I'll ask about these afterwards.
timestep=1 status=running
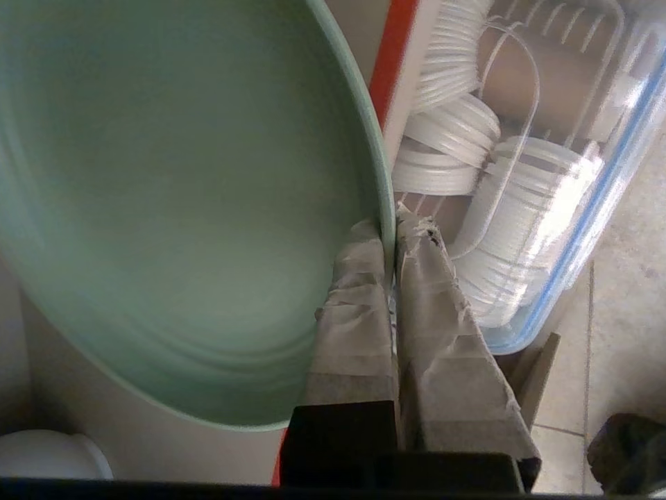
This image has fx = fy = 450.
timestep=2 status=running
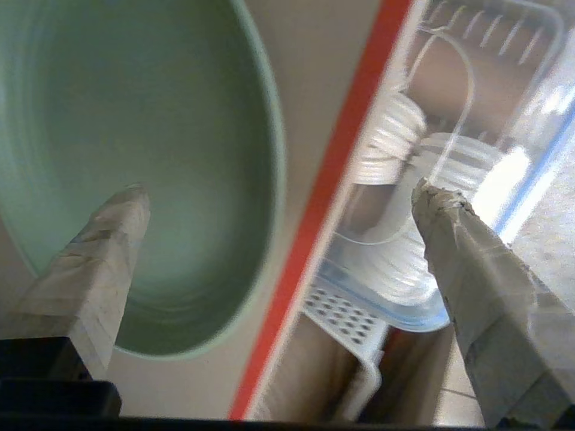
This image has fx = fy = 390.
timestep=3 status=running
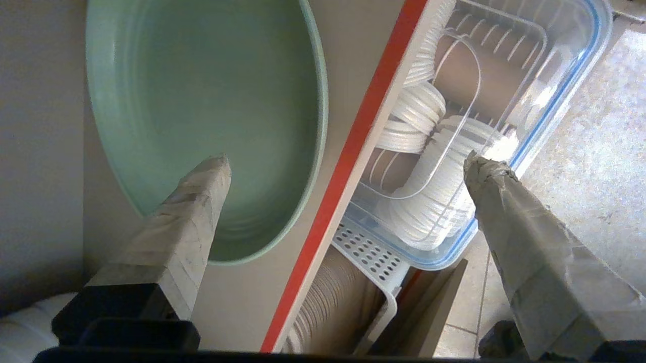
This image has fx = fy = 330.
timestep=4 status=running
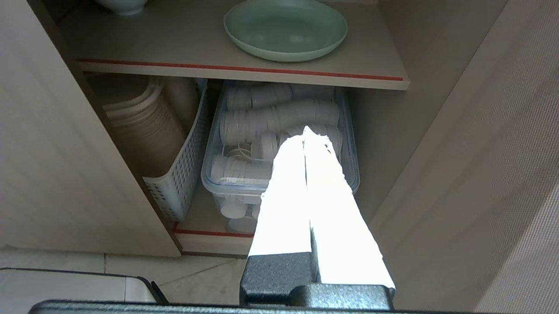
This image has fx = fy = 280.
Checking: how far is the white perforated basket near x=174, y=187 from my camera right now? around 61.2 cm
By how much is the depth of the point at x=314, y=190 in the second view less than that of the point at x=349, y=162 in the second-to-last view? 2.2 cm
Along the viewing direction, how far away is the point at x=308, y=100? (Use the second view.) around 13.6 cm
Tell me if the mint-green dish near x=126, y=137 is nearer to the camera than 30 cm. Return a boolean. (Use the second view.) true
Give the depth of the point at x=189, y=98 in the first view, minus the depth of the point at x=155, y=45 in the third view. -6.2 cm
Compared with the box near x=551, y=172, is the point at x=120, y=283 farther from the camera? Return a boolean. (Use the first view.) false
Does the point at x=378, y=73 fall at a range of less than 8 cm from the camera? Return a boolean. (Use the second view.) false
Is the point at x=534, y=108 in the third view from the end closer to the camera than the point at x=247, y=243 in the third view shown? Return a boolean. false
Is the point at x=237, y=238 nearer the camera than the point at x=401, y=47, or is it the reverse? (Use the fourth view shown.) the point at x=401, y=47
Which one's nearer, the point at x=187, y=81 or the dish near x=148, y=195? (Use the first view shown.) the point at x=187, y=81
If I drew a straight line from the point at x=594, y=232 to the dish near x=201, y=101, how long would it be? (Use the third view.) around 63.1 cm
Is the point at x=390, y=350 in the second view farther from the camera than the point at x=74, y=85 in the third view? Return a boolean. true
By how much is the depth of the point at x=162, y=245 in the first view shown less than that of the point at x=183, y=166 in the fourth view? 42.7 cm
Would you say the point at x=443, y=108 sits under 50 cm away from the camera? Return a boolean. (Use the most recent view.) true
